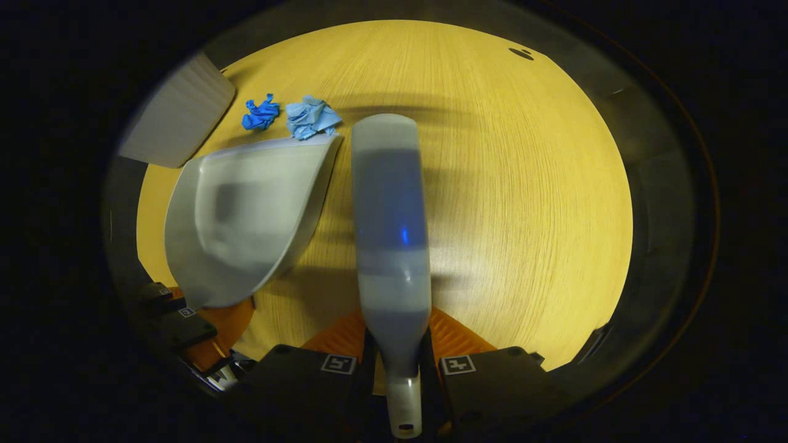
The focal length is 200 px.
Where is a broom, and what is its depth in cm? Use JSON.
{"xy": [391, 227], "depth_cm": 8.3}
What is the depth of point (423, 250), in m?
0.088
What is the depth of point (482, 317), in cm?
14.3
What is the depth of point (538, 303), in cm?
14.0
